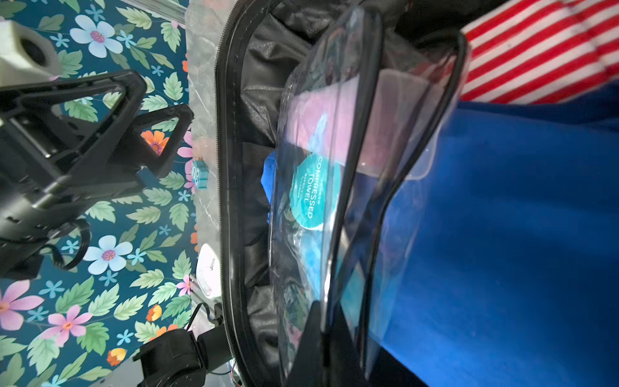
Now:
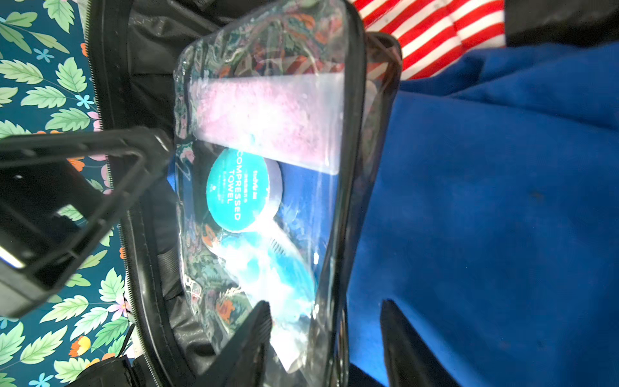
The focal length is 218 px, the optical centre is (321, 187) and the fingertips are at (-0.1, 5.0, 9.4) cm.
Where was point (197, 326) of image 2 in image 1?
[269, 317]
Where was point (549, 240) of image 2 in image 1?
out of view
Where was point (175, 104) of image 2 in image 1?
[280, 114]
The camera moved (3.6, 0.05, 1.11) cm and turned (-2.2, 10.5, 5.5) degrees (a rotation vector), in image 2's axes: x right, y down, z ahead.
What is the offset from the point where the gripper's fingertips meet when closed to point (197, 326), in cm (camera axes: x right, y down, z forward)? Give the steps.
Match in image 1: (269, 317)
Lens distortion: small
Corrected for the turn = (269, 317) rotated by (2.2, -10.5, -5.5) degrees = (239, 319)
Shift in x = 239 - 197 = 42 px
Pixels from centre = 239 - 321 = -82 px
Depth = (focal length * move right - pixels from centre * move ahead) / shift = (218 * 3.6 - (-82) * 1.11) / 42 = (784.8 - (-91.02)) / 42 = 875.82 / 42 = 20.9 cm
Right of the camera ~ -12.0 cm
Down from the camera ~ 12.6 cm
From the fingertips = (right, down, depth) - fingertips = (-12.0, 12.6, 20.9) - (-0.1, 5.0, 9.4) = (-11.9, 7.6, 11.5) cm
If I closed now, would that point be between the fingertips? no
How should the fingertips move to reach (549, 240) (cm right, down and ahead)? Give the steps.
Match in image 1: out of view, so can't triangulate
Depth ~ 7.7 cm
Right of the camera = (x - centre x) * depth / focal length = (549 - 321) * 7.7 / 218 = 8.1 cm
Down from the camera = (y - centre y) * depth / focal length = (240 - 187) * 7.7 / 218 = 1.9 cm
From the fingertips = (right, down, depth) - fingertips = (8.1, 1.9, 7.7) - (-0.1, 5.0, 9.4) = (8.2, -3.1, -1.7) cm
If I closed now, would that point be between the fingertips? no
